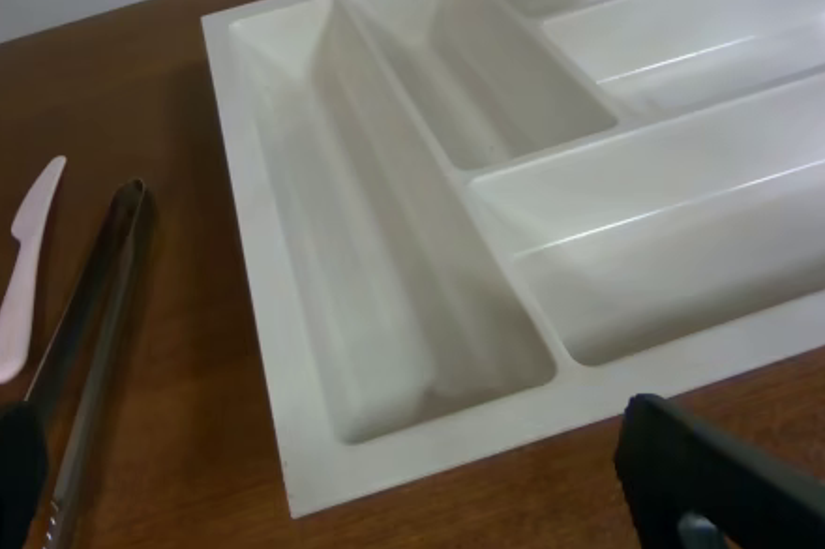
How far are you from the white plastic knife at [6, 353]? Measure from the fingertips. Answer in inches. Round it.
The white plastic knife at [6, 353] is 10 inches away.
